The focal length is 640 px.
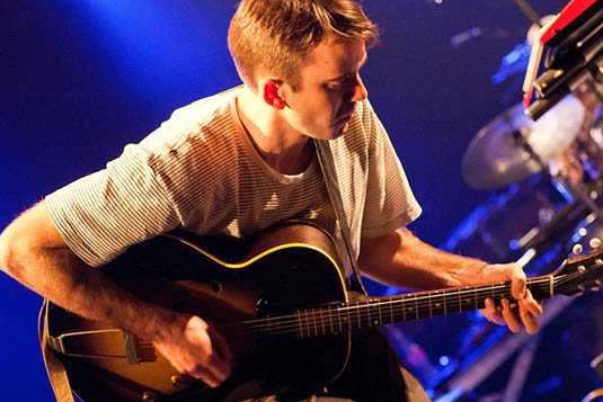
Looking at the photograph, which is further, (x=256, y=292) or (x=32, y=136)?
(x=32, y=136)

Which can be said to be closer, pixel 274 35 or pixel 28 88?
pixel 274 35

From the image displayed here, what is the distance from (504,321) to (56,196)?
169 centimetres

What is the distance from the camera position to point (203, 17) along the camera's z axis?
6.04 meters

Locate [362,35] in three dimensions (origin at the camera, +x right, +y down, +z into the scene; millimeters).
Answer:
(229, -619, 2417)

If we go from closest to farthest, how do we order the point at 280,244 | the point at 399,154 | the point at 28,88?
the point at 280,244
the point at 28,88
the point at 399,154

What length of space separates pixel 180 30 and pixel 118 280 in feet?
13.0

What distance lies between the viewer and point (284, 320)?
2402mm

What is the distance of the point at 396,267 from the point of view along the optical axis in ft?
9.19

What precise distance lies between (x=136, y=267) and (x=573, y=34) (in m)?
1.90

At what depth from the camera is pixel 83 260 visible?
2368mm

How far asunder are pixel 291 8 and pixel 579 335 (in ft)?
14.0

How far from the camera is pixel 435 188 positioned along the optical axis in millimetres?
6787

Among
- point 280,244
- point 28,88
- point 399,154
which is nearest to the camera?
point 280,244

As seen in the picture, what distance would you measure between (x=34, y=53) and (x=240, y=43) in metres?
3.31

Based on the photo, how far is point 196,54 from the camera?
5.99m

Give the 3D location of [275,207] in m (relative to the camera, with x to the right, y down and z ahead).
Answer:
(-0.10, 0.03, 2.57)

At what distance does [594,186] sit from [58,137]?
4386 millimetres

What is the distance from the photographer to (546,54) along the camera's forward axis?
7.37 m

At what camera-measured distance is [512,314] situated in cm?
227

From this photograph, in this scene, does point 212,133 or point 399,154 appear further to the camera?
point 399,154

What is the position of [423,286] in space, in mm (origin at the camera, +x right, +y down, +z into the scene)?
(520, 366, 2716)

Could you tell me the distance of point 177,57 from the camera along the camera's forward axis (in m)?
5.92
